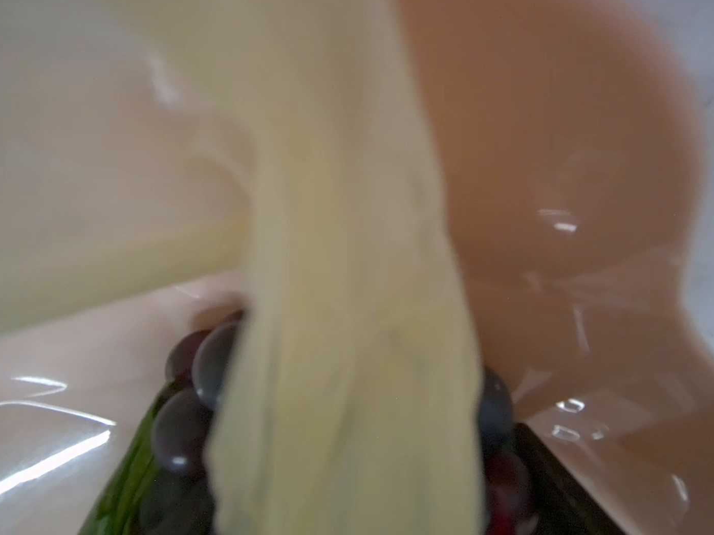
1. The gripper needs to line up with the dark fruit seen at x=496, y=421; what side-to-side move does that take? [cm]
2.6 centimeters right.
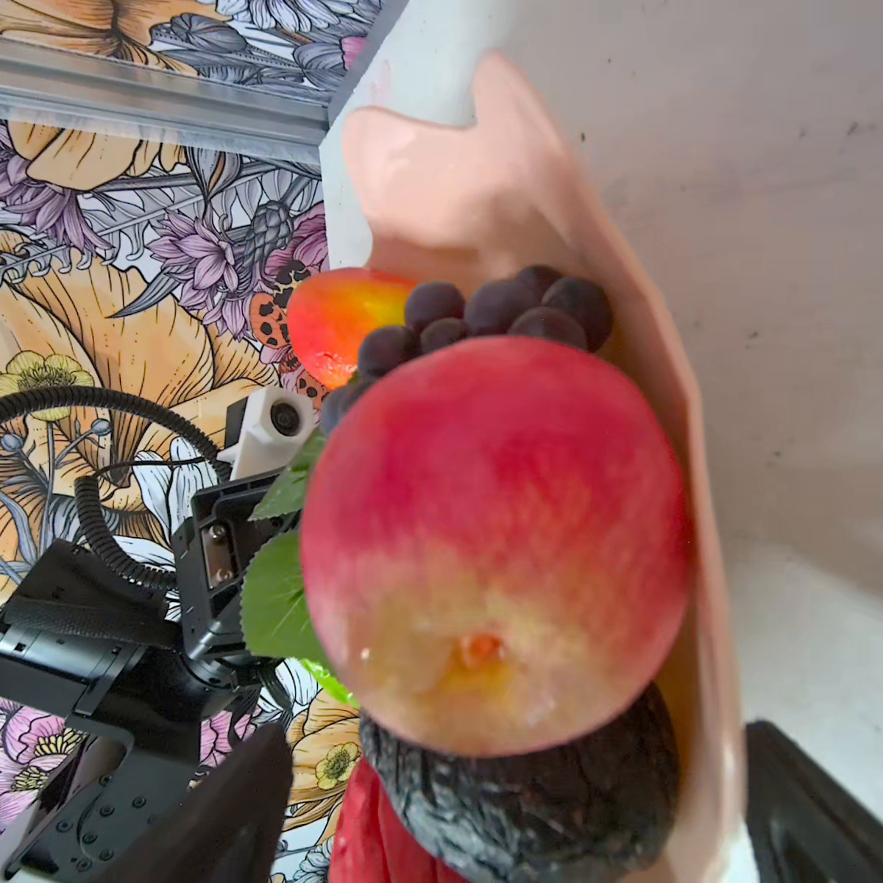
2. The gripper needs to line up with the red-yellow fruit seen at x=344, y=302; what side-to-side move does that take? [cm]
5.8 centimeters left.
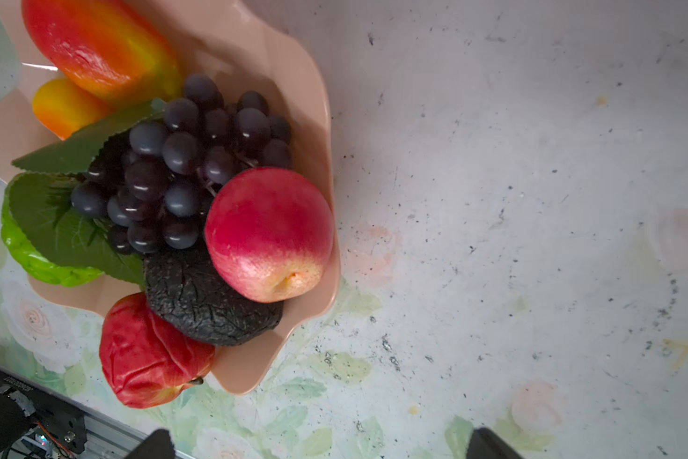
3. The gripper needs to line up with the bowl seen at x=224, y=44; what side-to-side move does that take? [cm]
5.1 centimeters left.
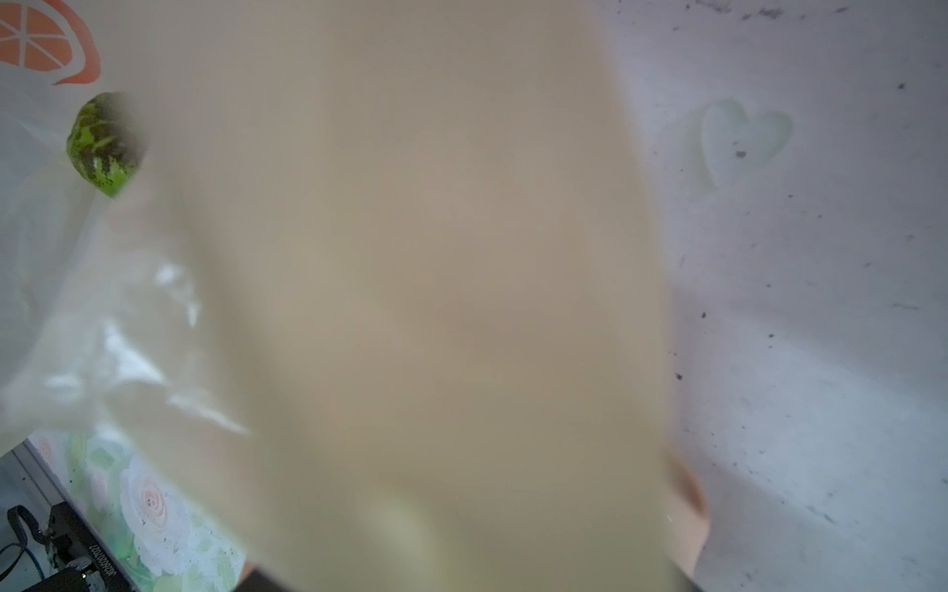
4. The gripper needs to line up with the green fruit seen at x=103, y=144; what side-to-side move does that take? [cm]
31.1 centimeters left.
